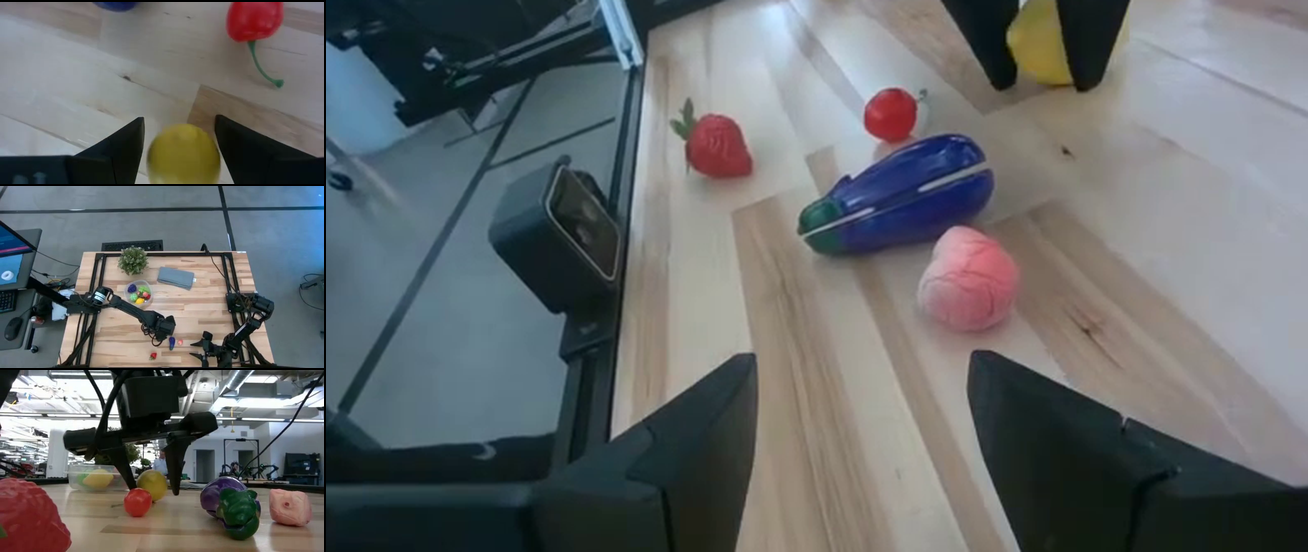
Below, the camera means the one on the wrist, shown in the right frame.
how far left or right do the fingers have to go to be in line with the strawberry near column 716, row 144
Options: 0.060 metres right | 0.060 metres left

0.060 metres left

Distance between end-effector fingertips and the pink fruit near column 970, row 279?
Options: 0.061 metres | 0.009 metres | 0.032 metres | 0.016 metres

0.061 metres

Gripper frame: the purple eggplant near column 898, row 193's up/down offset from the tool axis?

0.017 metres up

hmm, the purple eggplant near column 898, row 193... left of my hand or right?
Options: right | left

right

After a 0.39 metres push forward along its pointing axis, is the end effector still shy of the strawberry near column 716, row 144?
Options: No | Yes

No

